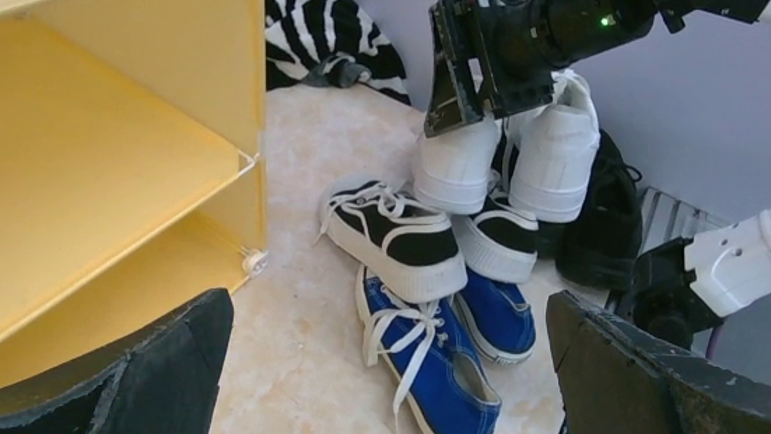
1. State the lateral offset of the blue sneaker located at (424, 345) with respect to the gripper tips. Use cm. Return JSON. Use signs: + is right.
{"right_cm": 3.4}
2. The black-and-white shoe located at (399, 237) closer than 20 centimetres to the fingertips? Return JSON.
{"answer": false}
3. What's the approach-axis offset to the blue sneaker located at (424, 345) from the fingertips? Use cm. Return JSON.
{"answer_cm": 17.4}
